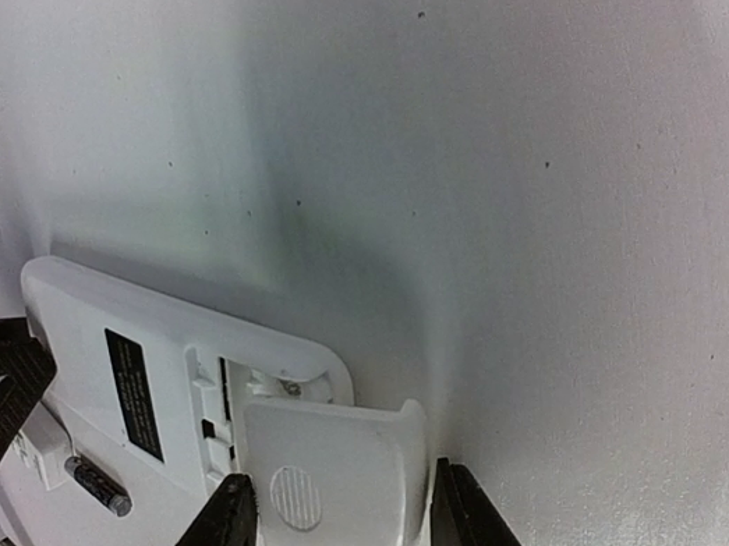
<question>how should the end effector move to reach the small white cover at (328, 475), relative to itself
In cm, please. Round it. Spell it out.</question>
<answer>zero centimetres left, one centimetre up, zero centimetres back</answer>
